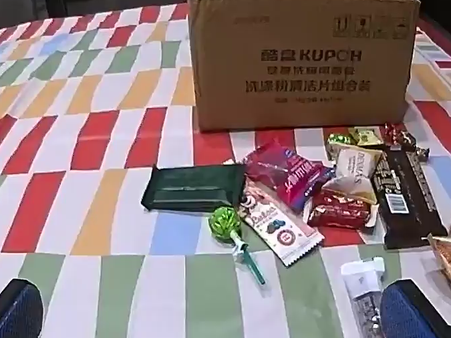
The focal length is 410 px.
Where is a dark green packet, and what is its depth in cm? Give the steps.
Position in the image: (184, 190)
Opposite edges: (145, 188), (243, 188)
Apparent size = 243 - 145 = 98 px
Physical size ≈ 8.8 cm
Depth = focal length · physical size / apparent size = 410 · 8.8 / 98 = 36.8 cm
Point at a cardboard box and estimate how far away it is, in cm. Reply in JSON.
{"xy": [288, 48], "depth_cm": 38.1}
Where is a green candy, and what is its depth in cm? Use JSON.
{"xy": [224, 223], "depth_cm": 31.7}
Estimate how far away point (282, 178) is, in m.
0.35
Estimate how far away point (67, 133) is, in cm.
46.9
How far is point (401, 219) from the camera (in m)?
0.31
